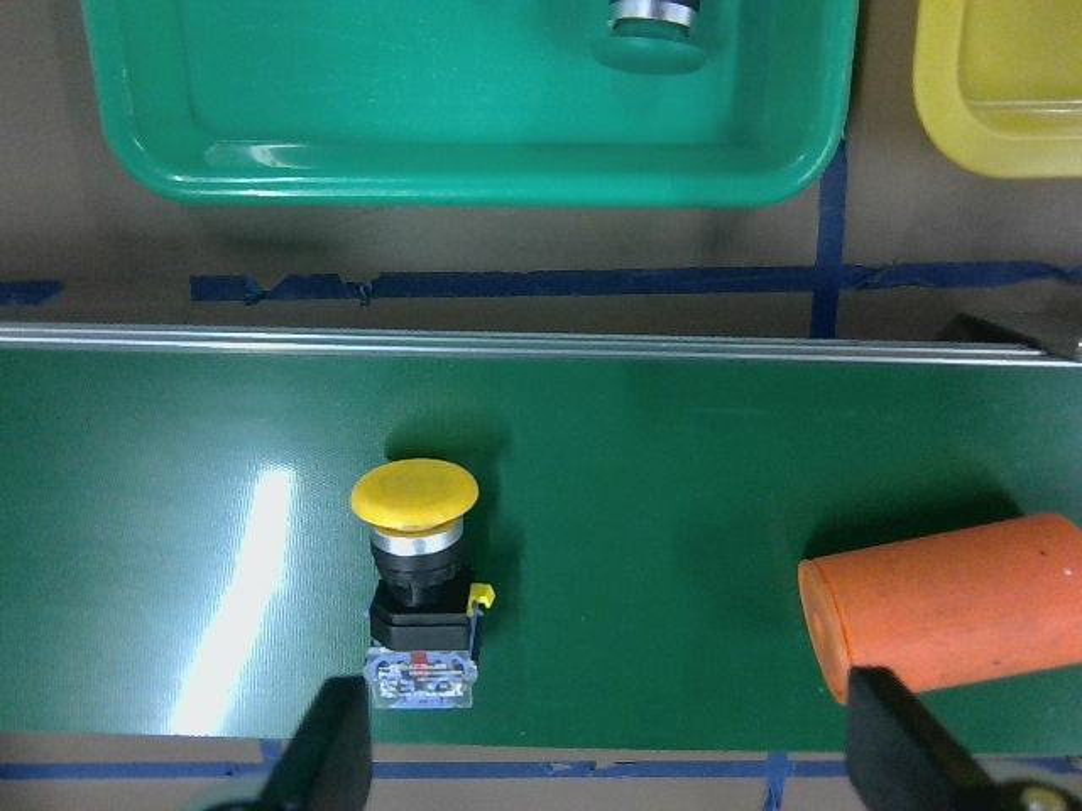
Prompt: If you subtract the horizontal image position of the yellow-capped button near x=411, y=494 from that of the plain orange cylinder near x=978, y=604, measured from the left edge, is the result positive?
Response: yes

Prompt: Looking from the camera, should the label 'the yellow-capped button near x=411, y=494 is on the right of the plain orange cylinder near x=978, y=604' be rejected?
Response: yes

